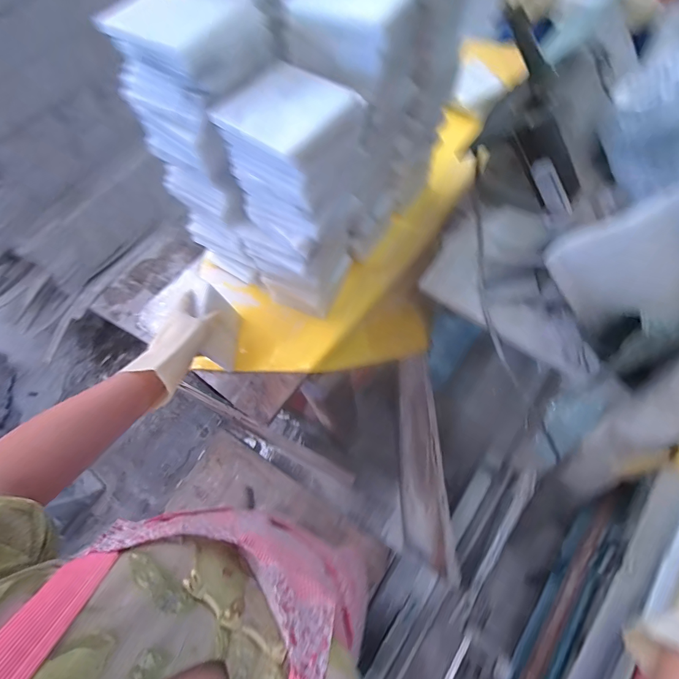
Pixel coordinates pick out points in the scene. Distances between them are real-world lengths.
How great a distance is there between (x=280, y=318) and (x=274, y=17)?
1.246 ft

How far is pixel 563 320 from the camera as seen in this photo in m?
0.631

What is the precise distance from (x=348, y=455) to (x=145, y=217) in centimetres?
115.1

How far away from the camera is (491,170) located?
2.410 feet

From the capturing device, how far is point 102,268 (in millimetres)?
1324

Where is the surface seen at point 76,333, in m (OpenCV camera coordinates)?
(-1.055, -0.026, 1.485)

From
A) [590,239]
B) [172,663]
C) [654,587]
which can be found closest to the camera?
[172,663]

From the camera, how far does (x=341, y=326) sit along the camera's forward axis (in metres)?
0.599

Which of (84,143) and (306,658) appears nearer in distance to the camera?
(306,658)

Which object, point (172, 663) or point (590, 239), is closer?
point (172, 663)

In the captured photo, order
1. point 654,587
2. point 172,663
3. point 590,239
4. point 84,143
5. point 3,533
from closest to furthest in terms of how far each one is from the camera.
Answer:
point 172,663 → point 3,533 → point 590,239 → point 654,587 → point 84,143

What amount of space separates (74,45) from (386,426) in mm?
1519

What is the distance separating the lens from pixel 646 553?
48.3 cm

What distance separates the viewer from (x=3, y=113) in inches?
40.62

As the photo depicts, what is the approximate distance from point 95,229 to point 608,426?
1.556m

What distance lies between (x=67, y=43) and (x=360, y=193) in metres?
1.221

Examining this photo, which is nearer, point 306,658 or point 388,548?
point 306,658

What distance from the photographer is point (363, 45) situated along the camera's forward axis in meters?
0.352

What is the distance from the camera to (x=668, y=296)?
414 mm

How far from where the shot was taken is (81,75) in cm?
115.0

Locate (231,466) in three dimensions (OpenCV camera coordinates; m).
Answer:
(-0.361, 0.425, 1.244)

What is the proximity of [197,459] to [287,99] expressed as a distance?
124.7 centimetres

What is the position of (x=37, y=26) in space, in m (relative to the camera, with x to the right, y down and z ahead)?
(-0.827, -0.857, 1.012)
